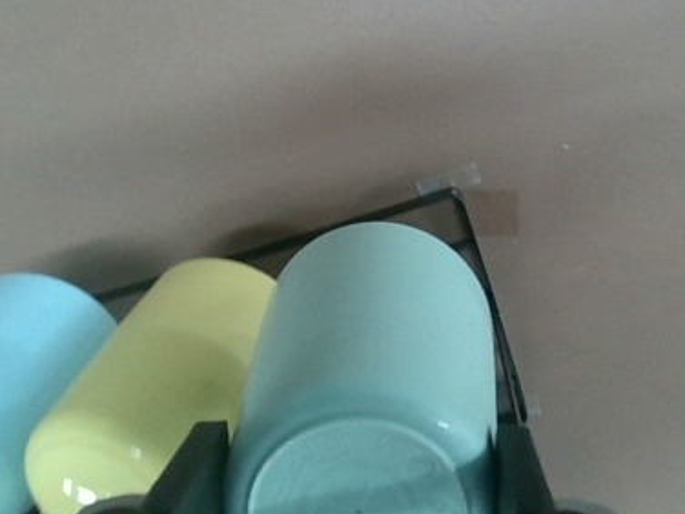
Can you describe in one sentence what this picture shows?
Three smooth cup-like objects in blue, yellow-green and pale teal lie side by side by a thin black frame on a plain greyish surface, with dark gripper fingers at the bottom edge.
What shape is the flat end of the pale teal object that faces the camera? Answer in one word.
Round
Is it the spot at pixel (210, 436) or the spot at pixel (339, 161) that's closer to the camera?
The spot at pixel (210, 436).
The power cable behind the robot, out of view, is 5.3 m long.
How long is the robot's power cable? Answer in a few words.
5.3 m
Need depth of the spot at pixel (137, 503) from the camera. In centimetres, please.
About 13.0 cm.
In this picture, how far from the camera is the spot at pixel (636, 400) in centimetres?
About 37.1 cm.
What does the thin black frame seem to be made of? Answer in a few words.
Metal wire or rods
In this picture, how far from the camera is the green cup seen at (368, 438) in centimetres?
About 13.7 cm.
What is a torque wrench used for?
It is used to tighten a nut or bolt to a specific torque.
